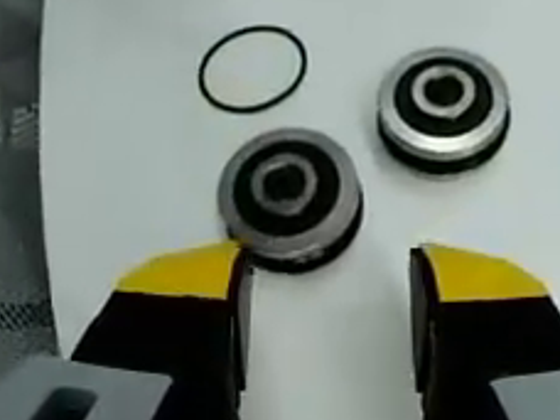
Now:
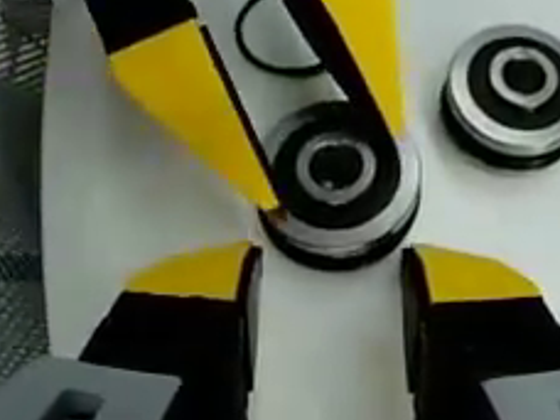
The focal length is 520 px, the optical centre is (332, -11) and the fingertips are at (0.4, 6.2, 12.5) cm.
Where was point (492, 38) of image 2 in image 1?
[415, 61]
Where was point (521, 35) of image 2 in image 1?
[441, 56]
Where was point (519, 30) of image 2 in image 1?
[439, 52]
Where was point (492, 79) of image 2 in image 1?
[415, 97]
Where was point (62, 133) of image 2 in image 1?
[56, 162]
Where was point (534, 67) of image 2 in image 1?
[452, 82]
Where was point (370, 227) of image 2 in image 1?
[318, 233]
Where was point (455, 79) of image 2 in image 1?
[384, 100]
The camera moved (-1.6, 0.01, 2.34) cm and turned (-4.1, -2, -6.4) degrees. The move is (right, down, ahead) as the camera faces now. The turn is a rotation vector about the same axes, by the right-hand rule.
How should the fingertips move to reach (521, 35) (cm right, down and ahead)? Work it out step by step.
Match in image 1: (441, 56)
Lens distortion: too large to triangulate
Estimated depth ≈ 14.6 cm
Right of the camera ≈ 5.6 cm
Down from the camera ≈ 1.3 cm
Offset = (right, down, depth) - fingertips = (5.6, 1.3, 14.6) - (0.4, 6.2, 12.5) = (5.2, -4.9, 2.1) cm
Would the fingertips close on that exact spot? no
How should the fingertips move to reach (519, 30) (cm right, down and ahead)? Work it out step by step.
Match in image 1: (439, 52)
Lens distortion: too large to triangulate
Estimated depth ≈ 14.7 cm
Right of the camera ≈ 5.5 cm
Down from the camera ≈ 1.2 cm
Offset = (right, down, depth) - fingertips = (5.5, 1.2, 14.7) - (0.4, 6.2, 12.5) = (5.1, -5.0, 2.2) cm
Would the fingertips close on that exact spot? no
